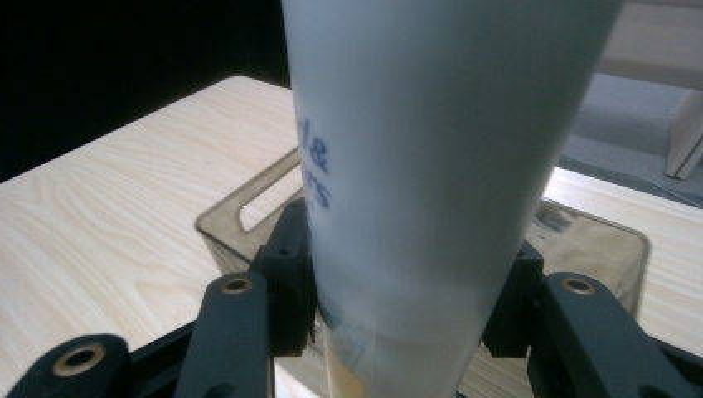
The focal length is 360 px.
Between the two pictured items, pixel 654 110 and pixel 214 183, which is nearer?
pixel 214 183

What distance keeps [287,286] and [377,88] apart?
4.8 cm

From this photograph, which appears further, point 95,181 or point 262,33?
point 262,33

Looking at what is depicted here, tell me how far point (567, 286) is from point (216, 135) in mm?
482

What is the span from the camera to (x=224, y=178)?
414mm

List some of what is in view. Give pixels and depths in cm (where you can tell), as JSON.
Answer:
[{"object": "bin", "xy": [249, 218]}, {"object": "bottle", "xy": [431, 150], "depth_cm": 4.2}]

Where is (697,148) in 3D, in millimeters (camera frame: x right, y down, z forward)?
(1186, -172, 1228)

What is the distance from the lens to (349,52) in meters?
0.038

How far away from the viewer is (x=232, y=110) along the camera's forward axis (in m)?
0.535

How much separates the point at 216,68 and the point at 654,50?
4.717 feet

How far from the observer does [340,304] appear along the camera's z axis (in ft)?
0.222

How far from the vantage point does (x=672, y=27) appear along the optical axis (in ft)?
3.554

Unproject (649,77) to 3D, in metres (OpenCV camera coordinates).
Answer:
(0.983, -0.401, 1.179)

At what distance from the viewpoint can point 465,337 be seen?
0.228 feet

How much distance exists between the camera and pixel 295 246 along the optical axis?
0.255 feet

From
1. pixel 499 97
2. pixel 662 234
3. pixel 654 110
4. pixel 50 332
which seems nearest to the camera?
pixel 499 97

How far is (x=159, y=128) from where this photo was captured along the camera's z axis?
50.6 centimetres

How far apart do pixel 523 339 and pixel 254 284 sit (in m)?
0.058
